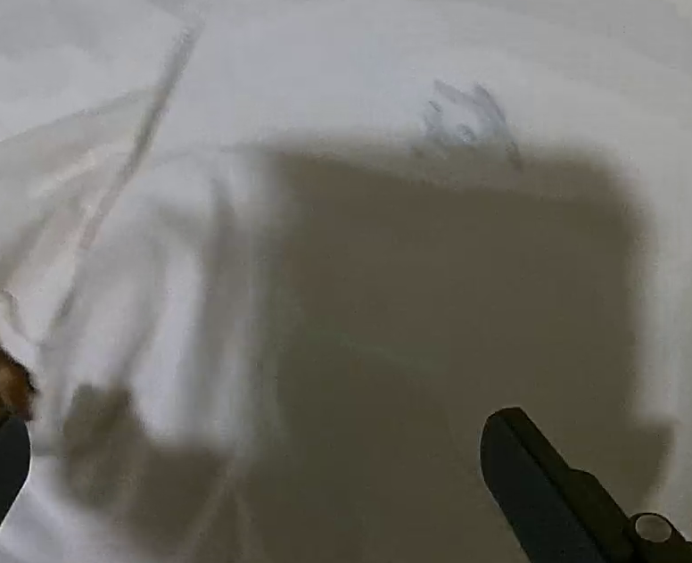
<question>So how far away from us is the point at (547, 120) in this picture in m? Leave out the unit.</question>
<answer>0.152</answer>
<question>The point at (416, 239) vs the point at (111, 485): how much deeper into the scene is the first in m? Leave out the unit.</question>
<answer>0.024</answer>
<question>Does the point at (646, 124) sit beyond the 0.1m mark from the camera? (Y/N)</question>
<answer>Y</answer>
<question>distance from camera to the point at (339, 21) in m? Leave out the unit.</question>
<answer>0.158</answer>
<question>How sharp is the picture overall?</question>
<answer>Rather soft and blurry</answer>
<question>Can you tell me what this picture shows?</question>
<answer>A rumpled pale cloth with a faint bluish-grey mark is seen close up, with a large shadow across it and dark gripper fingers at the lower edges.</answer>
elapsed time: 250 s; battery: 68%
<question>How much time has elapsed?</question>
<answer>250 s</answer>
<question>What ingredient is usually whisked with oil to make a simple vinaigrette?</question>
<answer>Vinegar</answer>
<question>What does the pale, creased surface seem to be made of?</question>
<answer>Fabric</answer>
